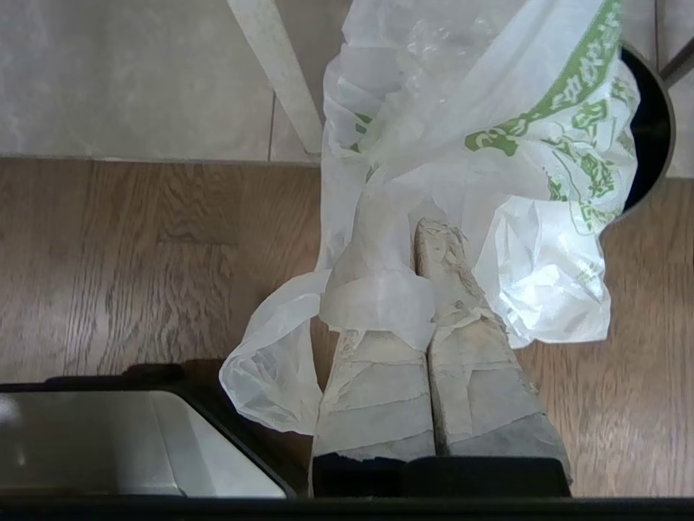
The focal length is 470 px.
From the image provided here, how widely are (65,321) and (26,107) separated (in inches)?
14.53

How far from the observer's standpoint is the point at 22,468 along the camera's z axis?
473mm

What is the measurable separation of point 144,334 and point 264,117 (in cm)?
39.1

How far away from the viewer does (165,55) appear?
2.615ft

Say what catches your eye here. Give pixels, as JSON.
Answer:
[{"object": "trash bag", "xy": [486, 151]}]

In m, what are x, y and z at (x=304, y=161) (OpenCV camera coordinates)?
(-0.067, -0.157, 0.748)

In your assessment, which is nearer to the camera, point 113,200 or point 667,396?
point 667,396

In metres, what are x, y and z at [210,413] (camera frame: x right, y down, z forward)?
(-0.143, 0.161, 0.497)

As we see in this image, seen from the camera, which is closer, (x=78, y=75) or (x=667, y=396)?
(x=667, y=396)

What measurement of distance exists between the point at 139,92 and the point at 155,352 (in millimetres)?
427

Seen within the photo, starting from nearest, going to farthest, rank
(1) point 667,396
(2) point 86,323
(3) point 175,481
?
(3) point 175,481
(1) point 667,396
(2) point 86,323

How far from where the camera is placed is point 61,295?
76.3 centimetres

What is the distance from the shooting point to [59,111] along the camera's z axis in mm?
802

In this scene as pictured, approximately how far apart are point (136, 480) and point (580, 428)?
1.956 ft

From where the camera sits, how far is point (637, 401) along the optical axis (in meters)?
0.674

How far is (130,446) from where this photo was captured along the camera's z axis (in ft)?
1.547

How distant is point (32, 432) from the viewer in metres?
0.477

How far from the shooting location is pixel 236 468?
0.491 metres
